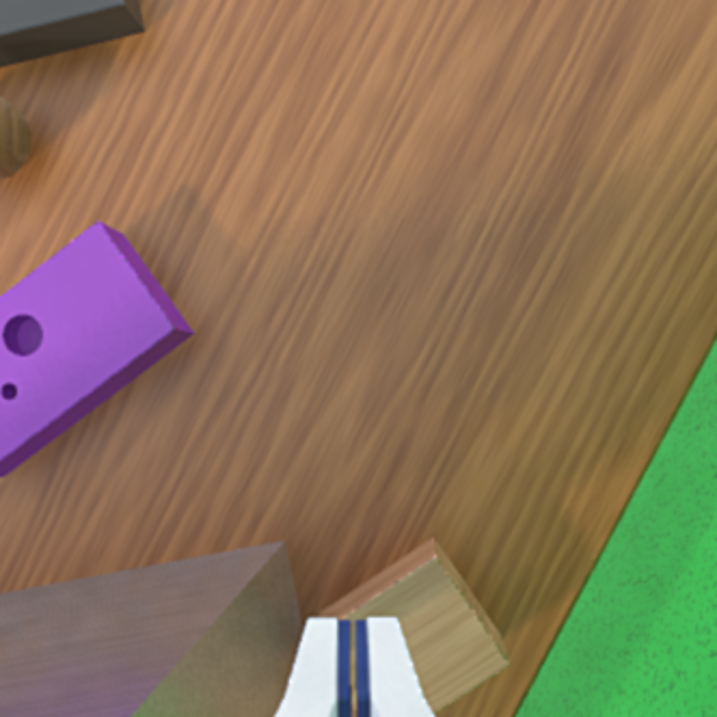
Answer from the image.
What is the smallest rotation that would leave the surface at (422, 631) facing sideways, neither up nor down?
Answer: 90 deg
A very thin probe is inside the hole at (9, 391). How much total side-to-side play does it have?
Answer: 0.005 m
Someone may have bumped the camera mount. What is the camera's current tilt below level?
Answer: 85 deg
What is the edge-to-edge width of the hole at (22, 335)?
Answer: 0.013 m
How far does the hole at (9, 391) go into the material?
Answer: 0.007 m
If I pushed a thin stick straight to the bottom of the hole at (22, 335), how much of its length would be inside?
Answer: 0.009 m
